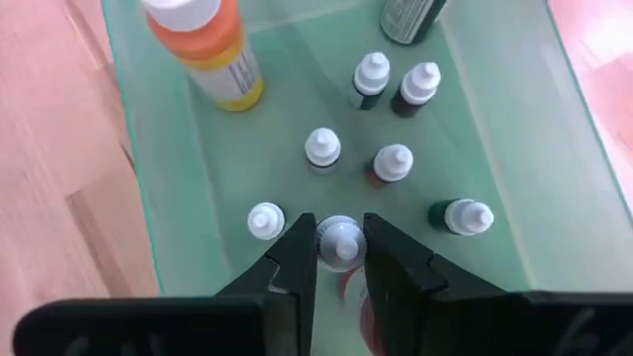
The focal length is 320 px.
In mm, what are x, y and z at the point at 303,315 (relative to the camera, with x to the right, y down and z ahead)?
(-3, 29, 67)

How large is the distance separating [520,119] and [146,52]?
0.239 meters

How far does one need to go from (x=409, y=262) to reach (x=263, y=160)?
136 mm

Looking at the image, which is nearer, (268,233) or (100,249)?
(268,233)

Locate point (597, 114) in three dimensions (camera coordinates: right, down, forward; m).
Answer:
(0.175, -0.039, 0.198)

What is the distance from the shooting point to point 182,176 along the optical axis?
19.4 centimetres

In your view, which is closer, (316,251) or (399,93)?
(316,251)

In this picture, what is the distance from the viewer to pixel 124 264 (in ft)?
0.615

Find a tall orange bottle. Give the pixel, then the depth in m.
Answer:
[207,49], 0.126 m

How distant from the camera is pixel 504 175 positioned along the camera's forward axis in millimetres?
193

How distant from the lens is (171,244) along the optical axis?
18.9 centimetres

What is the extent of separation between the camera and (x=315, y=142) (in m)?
0.157

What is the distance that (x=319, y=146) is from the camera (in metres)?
0.155

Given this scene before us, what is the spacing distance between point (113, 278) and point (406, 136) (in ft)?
0.632

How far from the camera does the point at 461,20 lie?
8.14 inches

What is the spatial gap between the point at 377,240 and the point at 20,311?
0.714 ft

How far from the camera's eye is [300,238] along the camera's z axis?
0.086 meters

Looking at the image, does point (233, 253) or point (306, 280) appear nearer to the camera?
point (306, 280)
